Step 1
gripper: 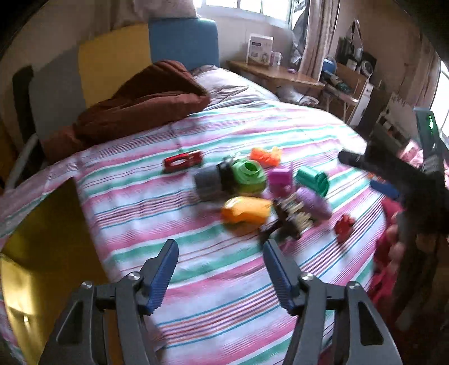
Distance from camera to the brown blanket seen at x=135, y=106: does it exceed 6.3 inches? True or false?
True.

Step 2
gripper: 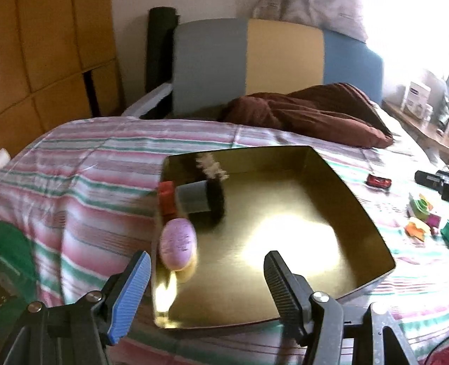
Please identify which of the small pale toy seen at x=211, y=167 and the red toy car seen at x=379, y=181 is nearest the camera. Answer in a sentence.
When the small pale toy seen at x=211, y=167 and the red toy car seen at x=379, y=181 are compared by distance to the camera, the closer is the small pale toy.

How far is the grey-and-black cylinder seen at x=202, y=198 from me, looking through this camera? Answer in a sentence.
The depth of the grey-and-black cylinder seen at x=202, y=198 is 11.3 inches.

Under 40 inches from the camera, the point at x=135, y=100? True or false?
False.

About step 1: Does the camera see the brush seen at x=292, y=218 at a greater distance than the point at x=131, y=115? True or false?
False.

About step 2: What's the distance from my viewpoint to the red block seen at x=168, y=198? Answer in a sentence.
Looking through the camera, the red block seen at x=168, y=198 is about 11.6 inches away.

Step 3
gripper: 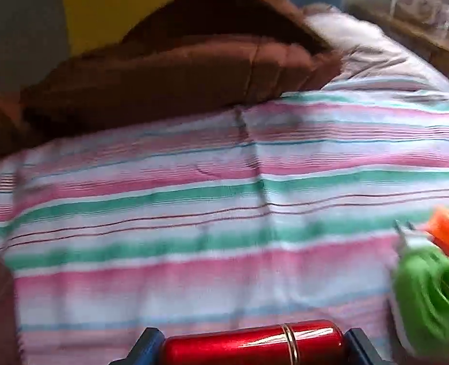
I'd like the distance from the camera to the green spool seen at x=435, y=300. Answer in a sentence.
The distance between the camera and the green spool seen at x=435, y=300 comes out to 4.5 inches.

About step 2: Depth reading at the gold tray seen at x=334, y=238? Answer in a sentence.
The gold tray seen at x=334, y=238 is at a depth of 11.3 inches.

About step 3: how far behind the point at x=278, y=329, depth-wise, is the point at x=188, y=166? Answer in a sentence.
Behind the point at x=278, y=329, at a greater camera distance, sits the point at x=188, y=166, by 6.0 inches.

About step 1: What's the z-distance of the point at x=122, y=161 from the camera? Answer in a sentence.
From the lens, the point at x=122, y=161 is about 12.0 inches away.

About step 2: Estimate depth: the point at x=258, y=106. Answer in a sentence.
The estimated depth of the point at x=258, y=106 from the camera is 21.9 inches.

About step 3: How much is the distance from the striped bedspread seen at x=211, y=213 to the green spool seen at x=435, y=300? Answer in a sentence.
The direct distance between the striped bedspread seen at x=211, y=213 and the green spool seen at x=435, y=300 works out to 6.0 inches.

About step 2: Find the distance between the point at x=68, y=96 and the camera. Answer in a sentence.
Looking through the camera, the point at x=68, y=96 is about 33.3 inches away.

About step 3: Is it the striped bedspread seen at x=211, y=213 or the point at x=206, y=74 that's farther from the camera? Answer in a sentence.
Of the striped bedspread seen at x=211, y=213 and the point at x=206, y=74, the camera is farther from the point at x=206, y=74.

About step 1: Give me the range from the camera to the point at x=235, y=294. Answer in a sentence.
The depth at the point at x=235, y=294 is 7.1 inches.

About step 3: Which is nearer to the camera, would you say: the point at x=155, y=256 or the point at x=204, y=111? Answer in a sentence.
Out of the point at x=155, y=256 and the point at x=204, y=111, closest to the camera is the point at x=155, y=256.

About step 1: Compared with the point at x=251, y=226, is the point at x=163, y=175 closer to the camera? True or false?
False.

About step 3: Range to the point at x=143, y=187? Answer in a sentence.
The distance between the lens and the point at x=143, y=187 is 9.1 inches.

